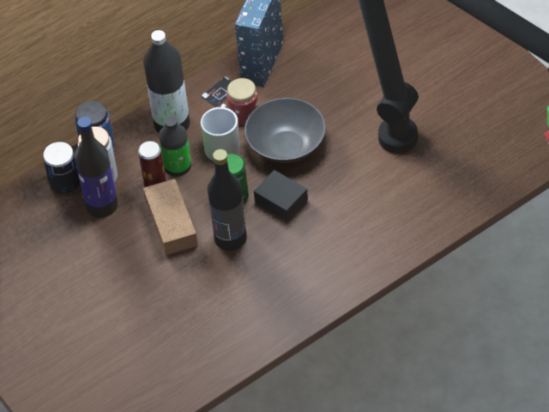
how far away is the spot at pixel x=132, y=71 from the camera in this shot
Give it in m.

5.09 m

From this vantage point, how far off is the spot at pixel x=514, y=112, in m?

4.55 m

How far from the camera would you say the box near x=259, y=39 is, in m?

4.51 m

